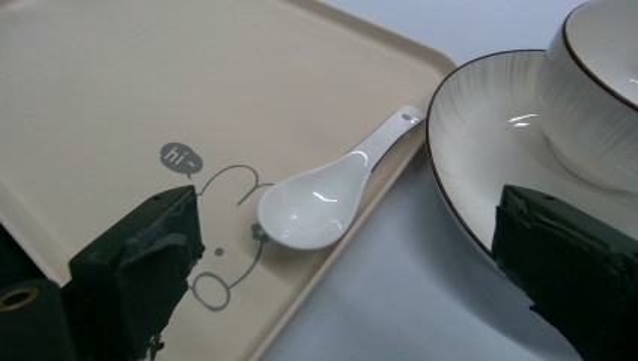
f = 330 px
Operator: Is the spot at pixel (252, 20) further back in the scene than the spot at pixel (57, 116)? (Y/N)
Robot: Y
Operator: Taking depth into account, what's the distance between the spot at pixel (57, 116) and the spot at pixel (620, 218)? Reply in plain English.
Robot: approx 351 millimetres
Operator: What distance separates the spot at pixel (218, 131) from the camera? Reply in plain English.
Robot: Looks like 214 millimetres.
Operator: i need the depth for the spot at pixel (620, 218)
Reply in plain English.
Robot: It's about 177 millimetres away.
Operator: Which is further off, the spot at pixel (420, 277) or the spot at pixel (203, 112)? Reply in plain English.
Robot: The farther one is the spot at pixel (203, 112).
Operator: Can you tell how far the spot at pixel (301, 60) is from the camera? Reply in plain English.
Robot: 254 millimetres.
